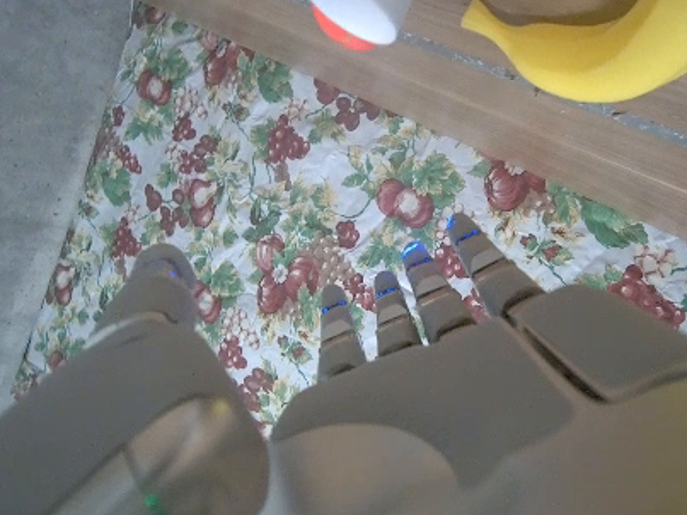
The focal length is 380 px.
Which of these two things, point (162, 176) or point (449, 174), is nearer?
point (449, 174)

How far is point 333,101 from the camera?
645 millimetres

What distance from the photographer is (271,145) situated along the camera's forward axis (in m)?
0.692

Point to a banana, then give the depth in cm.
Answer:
(635, 29), 13.8 cm

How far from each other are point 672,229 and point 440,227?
288 mm

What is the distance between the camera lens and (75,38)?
827 mm

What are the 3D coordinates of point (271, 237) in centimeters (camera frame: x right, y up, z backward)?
(-12.0, 3.2, -68.4)

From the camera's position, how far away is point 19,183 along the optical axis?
0.864 m

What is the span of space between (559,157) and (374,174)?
28.4 centimetres

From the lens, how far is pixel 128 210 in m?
0.848

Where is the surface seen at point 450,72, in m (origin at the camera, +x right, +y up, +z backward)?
(0.100, 0.156, -0.340)

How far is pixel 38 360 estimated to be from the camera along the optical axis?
962 millimetres

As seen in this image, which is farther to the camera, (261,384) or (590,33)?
(261,384)

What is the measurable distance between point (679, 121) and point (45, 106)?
103.5 centimetres

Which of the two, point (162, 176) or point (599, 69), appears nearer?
point (599, 69)

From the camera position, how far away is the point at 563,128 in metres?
0.322

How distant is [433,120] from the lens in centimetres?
51.8

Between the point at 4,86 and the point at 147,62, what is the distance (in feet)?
0.789
